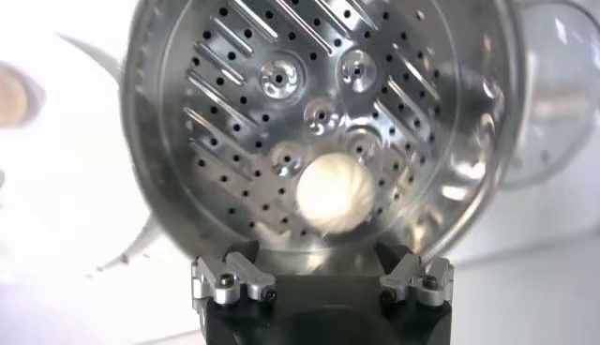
As seen in the photo, which lies farther from the camera: point x=547, y=173 or point x=585, y=278?
A: point x=547, y=173
B: point x=585, y=278
A
How far would I have to move to get from point x=585, y=278 to point x=457, y=301 in a straight line?
A: 29.1 centimeters
B: 4.3 centimeters
C: 8.1 centimeters
D: 15.4 centimeters
D
Estimate the camera's range to point x=578, y=247.
A: 22.8 centimeters
B: 42.1 centimeters
B
